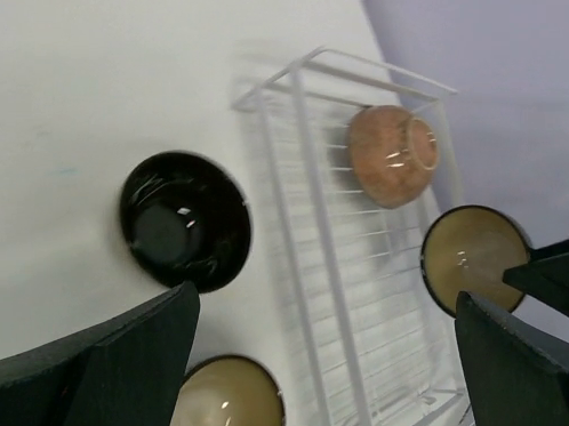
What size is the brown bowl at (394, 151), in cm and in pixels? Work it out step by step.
Physical size ≈ 11.9 cm
Edge pixels: (393, 106), (393, 207)
Size in the image = 207 - 106 = 101 px
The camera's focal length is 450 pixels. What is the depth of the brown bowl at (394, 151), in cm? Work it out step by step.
Distance = focal length × physical size / size in the image = 450 × 11.9 / 101 = 53.0 cm
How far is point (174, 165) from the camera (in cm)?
35.0
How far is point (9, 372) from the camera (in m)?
0.076
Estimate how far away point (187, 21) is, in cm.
44.5
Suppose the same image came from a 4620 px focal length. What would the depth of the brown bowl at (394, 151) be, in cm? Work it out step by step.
Distance = focal length × physical size / size in the image = 4620 × 11.9 / 101 = 544.3 cm
